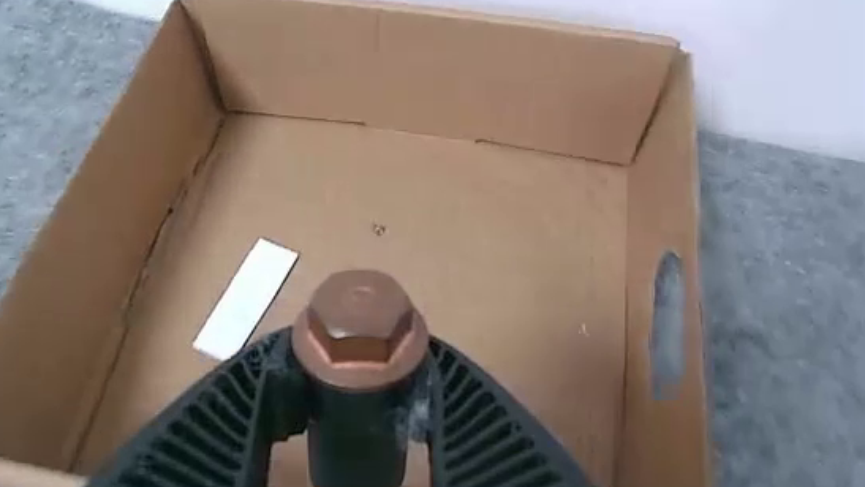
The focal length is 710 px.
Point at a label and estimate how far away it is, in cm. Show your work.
Position in the image: (244, 298)
Opposite edges: (210, 357), (280, 245)
Span in the image = sqrt((280 - 210)^2 + (357 - 245)^2) = 132 px
Physical span ≈ 5.3 cm
Depth = focal length * physical span / span in the image = 710 * 5.3 / 132 = 28.5 cm
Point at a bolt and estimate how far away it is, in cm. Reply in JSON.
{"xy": [359, 324], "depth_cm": 11.3}
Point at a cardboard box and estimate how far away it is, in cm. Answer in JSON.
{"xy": [415, 90], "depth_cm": 30.3}
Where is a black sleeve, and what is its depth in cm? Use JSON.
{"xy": [353, 451], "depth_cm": 12.3}
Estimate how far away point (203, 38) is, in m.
0.308
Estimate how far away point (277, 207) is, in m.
0.303
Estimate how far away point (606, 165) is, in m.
0.312
